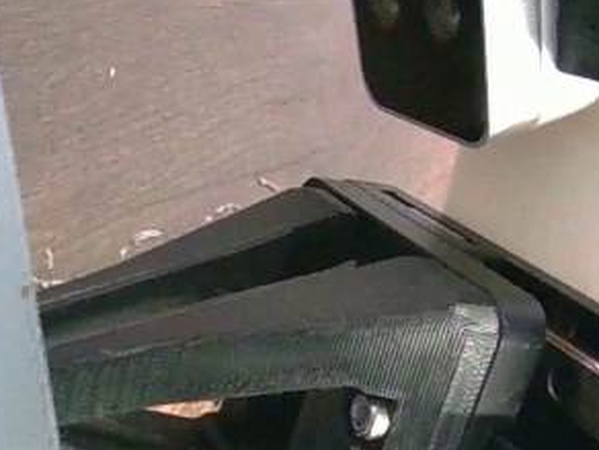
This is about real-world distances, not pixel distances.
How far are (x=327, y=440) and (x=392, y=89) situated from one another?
0.07 m

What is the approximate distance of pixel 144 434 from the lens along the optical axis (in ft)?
0.46

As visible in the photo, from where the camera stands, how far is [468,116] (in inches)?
5.12

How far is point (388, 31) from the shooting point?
145 mm

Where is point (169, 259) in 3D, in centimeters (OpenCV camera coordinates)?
(-2.3, 0.6, 14.1)

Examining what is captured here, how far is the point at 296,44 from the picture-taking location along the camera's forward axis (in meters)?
0.31

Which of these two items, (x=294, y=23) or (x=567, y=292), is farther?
(x=294, y=23)

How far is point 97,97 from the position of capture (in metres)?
0.20

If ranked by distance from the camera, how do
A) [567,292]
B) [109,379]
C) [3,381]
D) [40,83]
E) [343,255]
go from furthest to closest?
[40,83] → [343,255] → [567,292] → [109,379] → [3,381]

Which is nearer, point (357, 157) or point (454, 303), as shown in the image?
point (454, 303)

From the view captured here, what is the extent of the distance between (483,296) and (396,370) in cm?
1.7

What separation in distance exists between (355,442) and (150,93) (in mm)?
131

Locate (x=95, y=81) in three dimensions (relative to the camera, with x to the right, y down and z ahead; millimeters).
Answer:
(-50, -35, 198)

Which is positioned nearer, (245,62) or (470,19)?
(470,19)

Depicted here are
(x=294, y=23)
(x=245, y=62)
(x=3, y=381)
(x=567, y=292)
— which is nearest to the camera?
(x=3, y=381)

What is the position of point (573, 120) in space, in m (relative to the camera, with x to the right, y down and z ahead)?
(0.046, -0.017, 0.141)

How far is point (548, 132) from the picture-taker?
14.6 cm

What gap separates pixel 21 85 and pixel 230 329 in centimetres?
9.2

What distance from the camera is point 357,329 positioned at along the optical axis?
111 mm

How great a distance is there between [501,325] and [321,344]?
0.085 feet

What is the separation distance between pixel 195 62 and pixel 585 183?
0.14m

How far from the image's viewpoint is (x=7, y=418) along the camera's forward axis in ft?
0.29

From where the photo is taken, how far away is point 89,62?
196 mm
